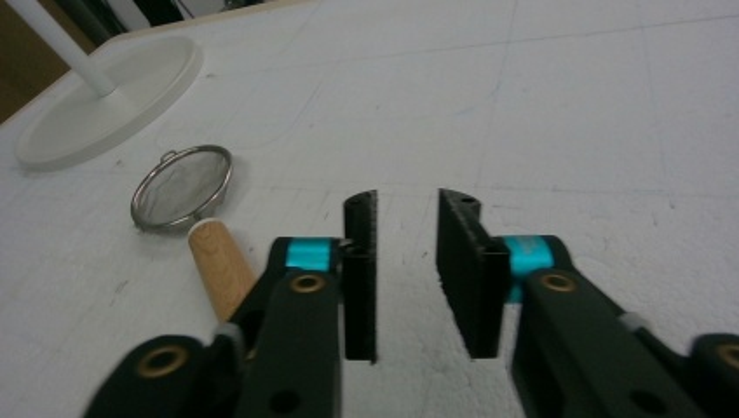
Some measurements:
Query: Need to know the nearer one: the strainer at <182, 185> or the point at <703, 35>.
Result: The point at <703, 35>
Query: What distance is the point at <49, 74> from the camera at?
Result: Approximately 1525 mm
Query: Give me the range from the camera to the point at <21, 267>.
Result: Approximately 262 mm
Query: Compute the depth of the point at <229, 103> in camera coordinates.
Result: Approximately 316 mm
